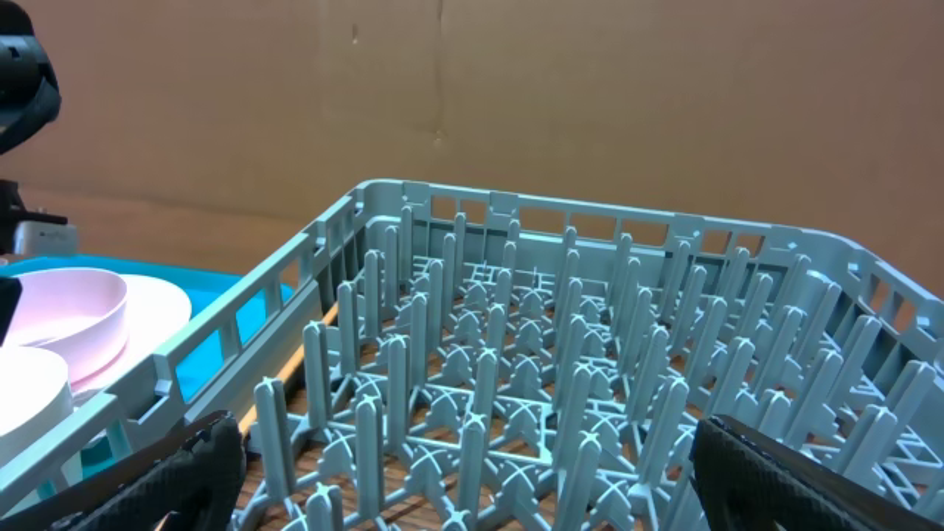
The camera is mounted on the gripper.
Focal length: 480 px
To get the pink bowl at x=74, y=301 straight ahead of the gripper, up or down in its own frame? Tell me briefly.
You'd move down.
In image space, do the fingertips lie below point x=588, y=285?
Yes.
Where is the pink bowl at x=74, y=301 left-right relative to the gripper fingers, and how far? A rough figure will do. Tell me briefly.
0.32 m left, roughly.
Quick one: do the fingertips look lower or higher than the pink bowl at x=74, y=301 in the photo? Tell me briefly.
The fingertips are lower in the photo.
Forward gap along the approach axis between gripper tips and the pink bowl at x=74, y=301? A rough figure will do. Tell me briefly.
I'd say 0.26 m.
